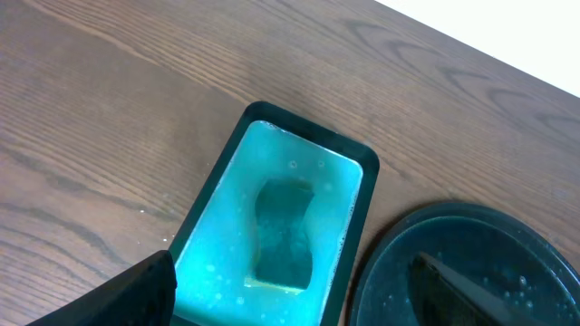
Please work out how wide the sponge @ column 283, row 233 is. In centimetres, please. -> 5.4 cm
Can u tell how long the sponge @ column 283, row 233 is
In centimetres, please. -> 11.6 cm
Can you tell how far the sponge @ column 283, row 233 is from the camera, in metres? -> 0.330 m
